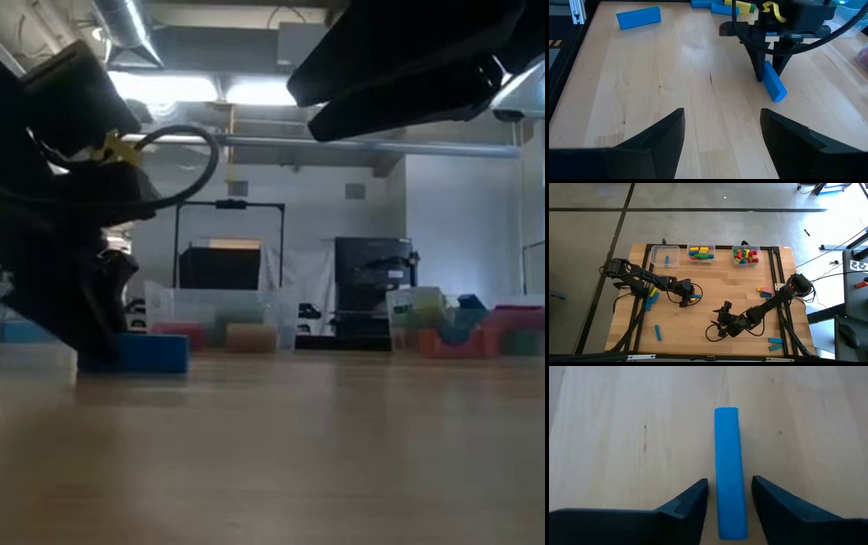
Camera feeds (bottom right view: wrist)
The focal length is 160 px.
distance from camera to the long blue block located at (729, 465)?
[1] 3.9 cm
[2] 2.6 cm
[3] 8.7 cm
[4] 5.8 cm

[3] 8.7 cm

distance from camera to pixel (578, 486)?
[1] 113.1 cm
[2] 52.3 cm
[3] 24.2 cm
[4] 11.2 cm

[4] 11.2 cm

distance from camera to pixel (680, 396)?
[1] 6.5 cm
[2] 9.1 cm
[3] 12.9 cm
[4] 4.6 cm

[3] 12.9 cm

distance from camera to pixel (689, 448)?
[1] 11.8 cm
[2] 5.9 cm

[1] 11.8 cm

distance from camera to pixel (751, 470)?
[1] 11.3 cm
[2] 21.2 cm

[1] 11.3 cm

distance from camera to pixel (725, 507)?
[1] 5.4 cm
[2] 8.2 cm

[2] 8.2 cm

